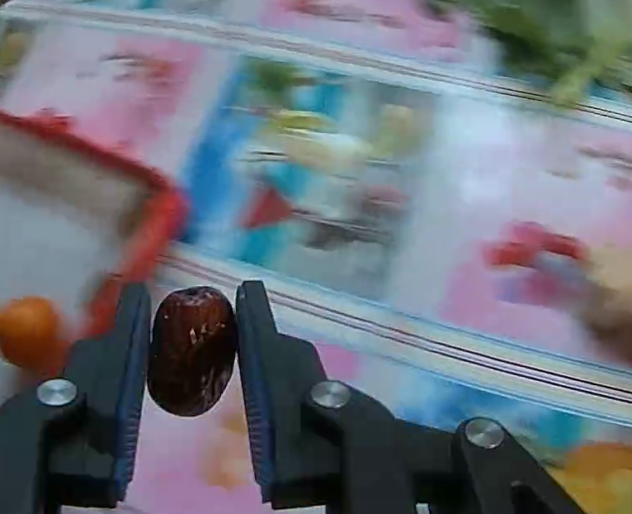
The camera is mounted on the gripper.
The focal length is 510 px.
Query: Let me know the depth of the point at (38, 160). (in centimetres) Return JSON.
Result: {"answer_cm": 26.7}
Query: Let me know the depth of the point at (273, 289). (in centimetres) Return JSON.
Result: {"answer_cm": 21.6}
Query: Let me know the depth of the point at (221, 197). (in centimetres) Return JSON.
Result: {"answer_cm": 24.5}
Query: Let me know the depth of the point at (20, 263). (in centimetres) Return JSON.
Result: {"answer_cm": 23.6}
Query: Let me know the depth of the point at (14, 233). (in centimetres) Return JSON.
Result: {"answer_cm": 24.5}
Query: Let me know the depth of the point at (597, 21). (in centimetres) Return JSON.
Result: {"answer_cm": 24.7}
